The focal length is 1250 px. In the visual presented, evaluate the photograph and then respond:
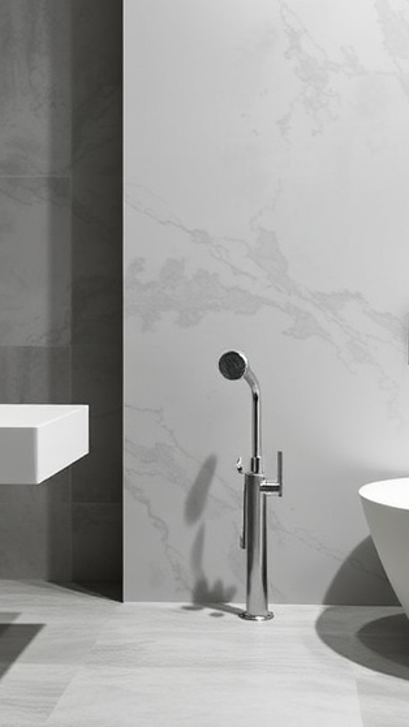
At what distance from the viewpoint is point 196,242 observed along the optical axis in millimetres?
3869

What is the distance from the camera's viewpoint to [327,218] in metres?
3.85

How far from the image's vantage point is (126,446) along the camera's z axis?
12.8ft

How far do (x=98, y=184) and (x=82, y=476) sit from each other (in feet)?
3.27

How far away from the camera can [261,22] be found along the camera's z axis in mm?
3838

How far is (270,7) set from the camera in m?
3.83

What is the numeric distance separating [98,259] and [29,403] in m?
0.54

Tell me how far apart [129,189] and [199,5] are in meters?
0.60

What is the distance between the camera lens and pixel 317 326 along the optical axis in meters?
3.86

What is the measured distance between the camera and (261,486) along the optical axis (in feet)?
11.9

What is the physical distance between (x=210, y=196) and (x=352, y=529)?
1124 millimetres

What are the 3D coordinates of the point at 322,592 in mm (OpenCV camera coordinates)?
(367, 713, 3895)

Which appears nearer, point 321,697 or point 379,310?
point 321,697

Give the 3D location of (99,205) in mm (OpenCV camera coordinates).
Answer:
(-356, -538, 4228)

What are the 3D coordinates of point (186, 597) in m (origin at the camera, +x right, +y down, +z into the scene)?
(-0.06, 0.73, 3.91)

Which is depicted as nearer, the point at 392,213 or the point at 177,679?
the point at 177,679

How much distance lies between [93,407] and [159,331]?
1.64ft

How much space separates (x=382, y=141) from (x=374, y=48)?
28 centimetres

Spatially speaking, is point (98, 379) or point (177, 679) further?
point (98, 379)

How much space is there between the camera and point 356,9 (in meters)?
3.82

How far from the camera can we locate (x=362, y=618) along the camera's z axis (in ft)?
12.3
